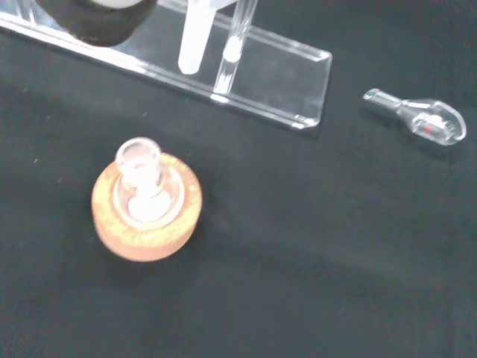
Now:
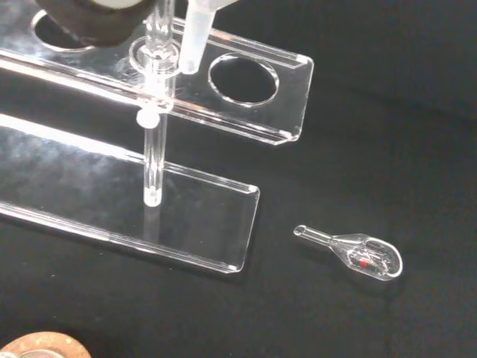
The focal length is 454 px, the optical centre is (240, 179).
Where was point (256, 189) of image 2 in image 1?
[328, 54]
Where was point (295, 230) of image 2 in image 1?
[365, 95]
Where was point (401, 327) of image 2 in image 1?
[461, 186]
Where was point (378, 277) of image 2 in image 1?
[440, 142]
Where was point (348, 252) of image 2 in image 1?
[414, 118]
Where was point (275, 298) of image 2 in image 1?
[347, 153]
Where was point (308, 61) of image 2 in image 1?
out of view
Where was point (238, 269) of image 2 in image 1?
[313, 124]
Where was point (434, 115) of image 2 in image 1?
out of view
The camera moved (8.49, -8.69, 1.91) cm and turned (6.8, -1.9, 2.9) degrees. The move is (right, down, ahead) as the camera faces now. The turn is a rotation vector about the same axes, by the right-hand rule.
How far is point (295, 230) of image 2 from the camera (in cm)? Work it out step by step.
Match in image 1: (365, 95)
Lens distortion: small
Without the rotation = (365, 95) rotated by (-6.8, 1.9, -2.9) degrees = (376, 143)
Parallax in y = 143 - 230 = -87 px
Pixels from centre = 143 - 179 = -36 px
Depth = (focal length × move down - pixels from centre × move ahead) / parallax = (454 × (-8.69) - (-36) × 1.91) / (-87) = (-3945.26 - (-68.76)) / (-87) = -3876.5 / (-87) = 44.6 cm
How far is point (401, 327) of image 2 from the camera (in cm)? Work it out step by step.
Match in image 1: (461, 186)
Lens distortion: small
Without the rotation = (461, 186) rotated by (-6.8, 1.9, -2.9) degrees = (483, 229)
Parallax in y = 229 - 327 = -98 px
Pixels from centre = 229 - 179 = 50 px
Depth = (focal length × move down - pixels from centre × move ahead) / parallax = (454 × (-8.69) - 50 × 1.91) / (-98) = (-3945.26 - 95.5) / (-98) = -4040.76 / (-98) = 41.2 cm
